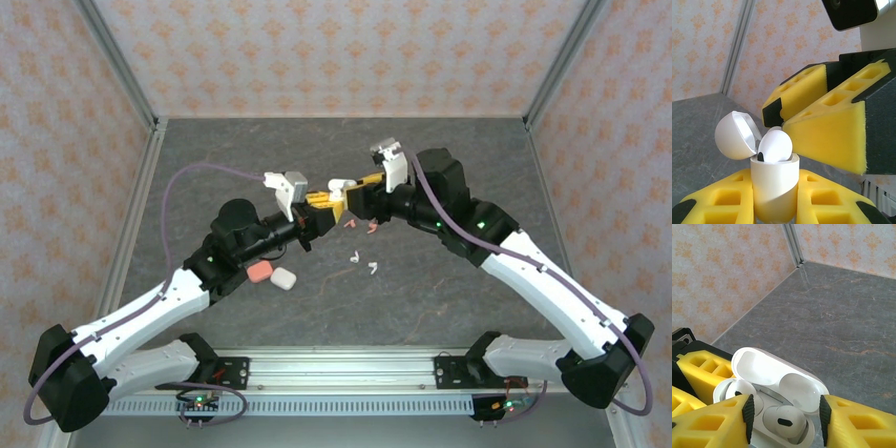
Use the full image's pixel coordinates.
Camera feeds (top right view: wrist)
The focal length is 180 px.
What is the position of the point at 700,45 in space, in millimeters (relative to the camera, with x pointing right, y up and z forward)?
(-311, 246, 664)

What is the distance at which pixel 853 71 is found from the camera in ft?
0.48

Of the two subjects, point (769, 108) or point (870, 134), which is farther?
point (769, 108)

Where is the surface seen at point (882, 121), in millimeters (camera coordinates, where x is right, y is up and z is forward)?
(42, -4, 82)

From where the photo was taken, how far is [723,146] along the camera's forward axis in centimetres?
7.4

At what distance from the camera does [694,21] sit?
23.42 inches

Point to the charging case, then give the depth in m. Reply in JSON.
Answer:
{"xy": [774, 189], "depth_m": 0.069}

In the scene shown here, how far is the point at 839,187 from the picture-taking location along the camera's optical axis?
0.236 feet

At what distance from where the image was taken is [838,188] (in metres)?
0.07

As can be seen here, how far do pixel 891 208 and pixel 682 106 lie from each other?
2.624 ft

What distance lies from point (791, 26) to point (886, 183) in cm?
67.2

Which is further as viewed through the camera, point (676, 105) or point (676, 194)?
point (676, 105)

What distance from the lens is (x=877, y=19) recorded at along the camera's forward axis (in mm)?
120

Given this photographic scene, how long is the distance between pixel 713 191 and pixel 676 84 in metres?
0.71

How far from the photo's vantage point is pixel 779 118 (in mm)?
130

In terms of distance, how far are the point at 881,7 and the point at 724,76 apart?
0.82m

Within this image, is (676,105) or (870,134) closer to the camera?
(870,134)

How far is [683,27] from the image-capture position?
0.57 meters
